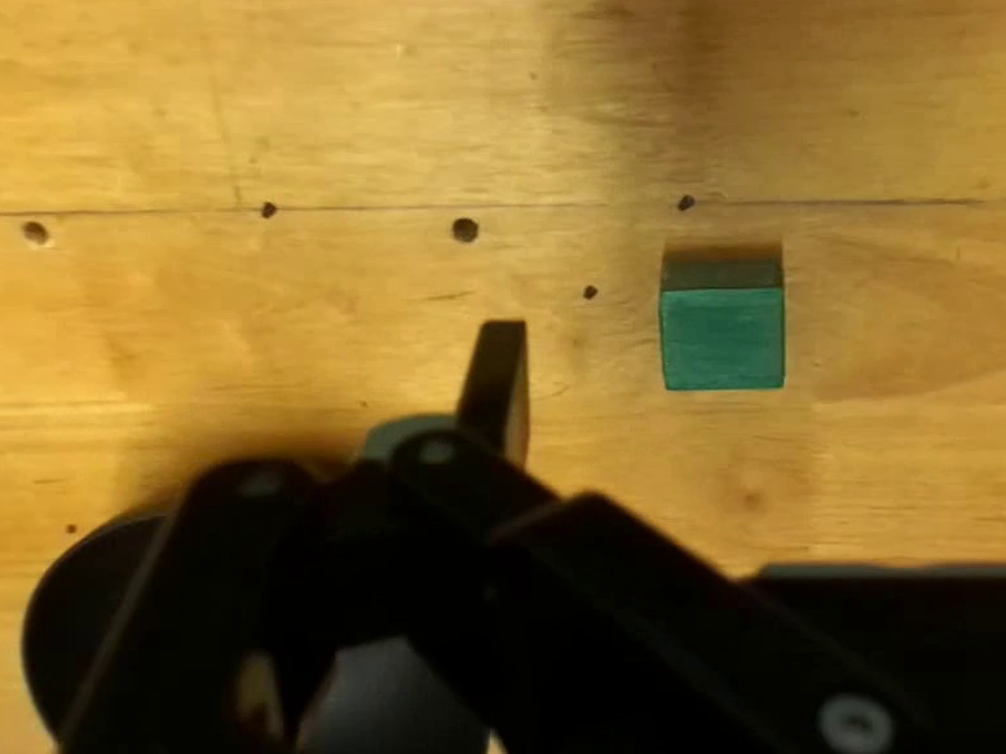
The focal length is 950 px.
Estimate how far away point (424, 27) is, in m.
0.316
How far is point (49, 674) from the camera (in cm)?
36.7
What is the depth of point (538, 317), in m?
0.348
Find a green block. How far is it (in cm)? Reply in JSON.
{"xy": [720, 294], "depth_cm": 32.3}
